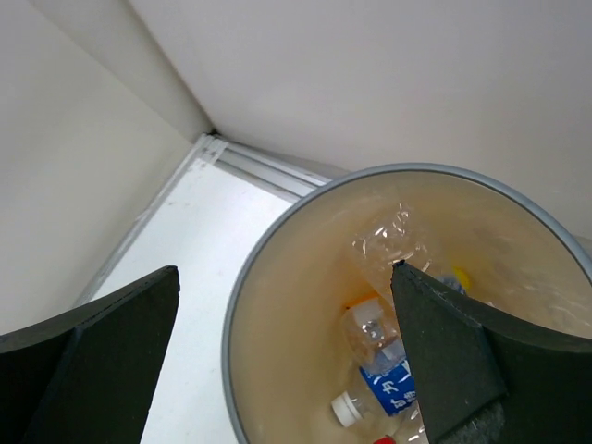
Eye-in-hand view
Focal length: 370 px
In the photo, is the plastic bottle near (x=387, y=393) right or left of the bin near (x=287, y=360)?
Right.

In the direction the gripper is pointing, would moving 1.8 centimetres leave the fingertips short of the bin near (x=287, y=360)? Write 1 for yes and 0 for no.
1

